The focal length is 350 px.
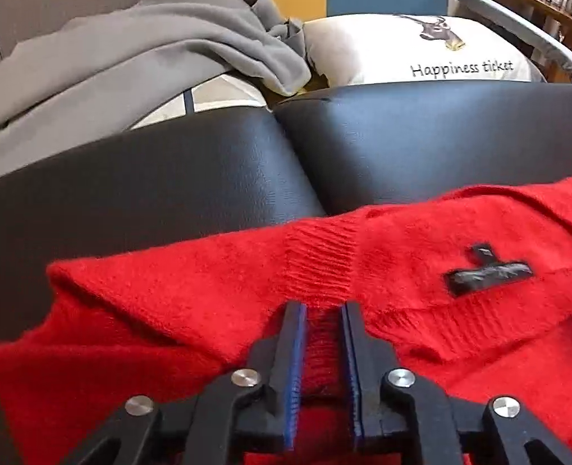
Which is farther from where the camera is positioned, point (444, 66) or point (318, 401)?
point (444, 66)

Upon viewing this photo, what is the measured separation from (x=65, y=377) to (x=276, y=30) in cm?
65.7

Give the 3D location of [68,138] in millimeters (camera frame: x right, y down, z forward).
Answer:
(-294, -119, 382)

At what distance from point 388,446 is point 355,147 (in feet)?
0.67

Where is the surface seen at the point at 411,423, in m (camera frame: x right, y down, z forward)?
(0.026, 0.042, 0.063)

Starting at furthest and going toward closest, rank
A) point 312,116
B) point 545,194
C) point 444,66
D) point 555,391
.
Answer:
point 444,66 → point 312,116 → point 545,194 → point 555,391

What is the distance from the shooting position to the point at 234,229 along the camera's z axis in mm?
197

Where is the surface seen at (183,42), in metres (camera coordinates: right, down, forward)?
(-0.156, -0.272, 0.435)

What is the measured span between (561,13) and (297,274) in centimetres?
119.1

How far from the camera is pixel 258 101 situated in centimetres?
49.7

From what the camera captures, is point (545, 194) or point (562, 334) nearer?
point (562, 334)

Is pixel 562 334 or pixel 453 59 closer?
pixel 562 334

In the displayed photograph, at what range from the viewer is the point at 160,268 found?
0.13 m

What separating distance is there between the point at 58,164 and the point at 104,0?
52.1 centimetres

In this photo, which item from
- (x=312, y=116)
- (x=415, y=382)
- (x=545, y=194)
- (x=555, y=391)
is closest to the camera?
(x=415, y=382)

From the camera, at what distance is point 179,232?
19.6 cm

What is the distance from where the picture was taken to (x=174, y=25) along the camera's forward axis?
17.54 inches

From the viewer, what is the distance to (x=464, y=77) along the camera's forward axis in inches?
20.17

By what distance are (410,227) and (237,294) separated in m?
0.08

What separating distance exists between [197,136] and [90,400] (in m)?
0.20

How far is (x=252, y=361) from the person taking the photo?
0.09 meters

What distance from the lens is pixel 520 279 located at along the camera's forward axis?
12.7cm

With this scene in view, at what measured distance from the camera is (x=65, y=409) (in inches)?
4.14
